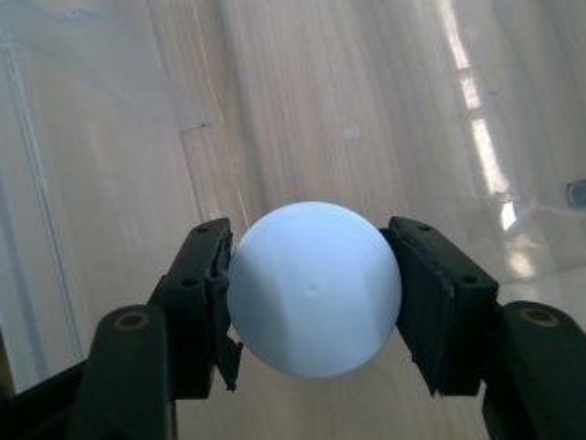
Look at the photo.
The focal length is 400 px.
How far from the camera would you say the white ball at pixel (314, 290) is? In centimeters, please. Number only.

8.0

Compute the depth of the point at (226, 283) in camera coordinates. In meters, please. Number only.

0.079

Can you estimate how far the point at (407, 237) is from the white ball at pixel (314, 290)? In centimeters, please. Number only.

2.6

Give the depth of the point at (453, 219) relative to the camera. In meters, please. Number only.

0.159

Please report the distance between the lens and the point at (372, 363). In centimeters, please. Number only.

16.3

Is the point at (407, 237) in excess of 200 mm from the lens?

no

